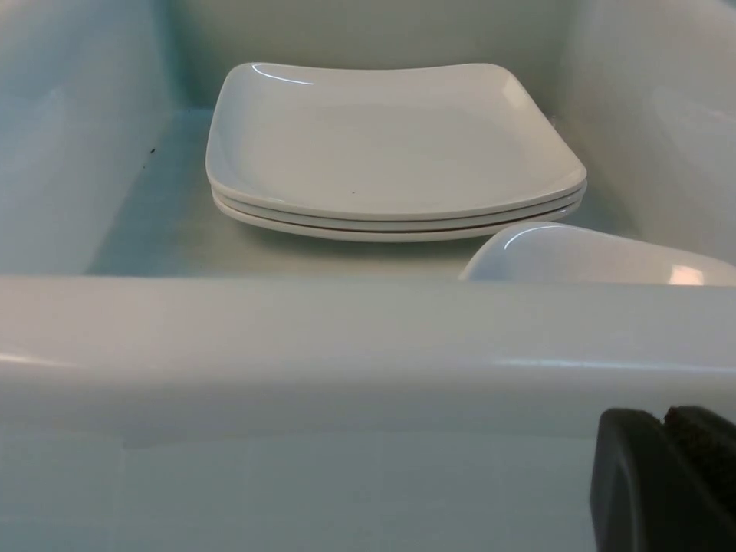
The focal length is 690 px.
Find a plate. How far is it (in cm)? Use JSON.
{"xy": [409, 144], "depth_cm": 49.1}
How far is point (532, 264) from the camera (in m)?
0.324
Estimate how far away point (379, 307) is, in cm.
13.6
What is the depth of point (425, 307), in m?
0.137
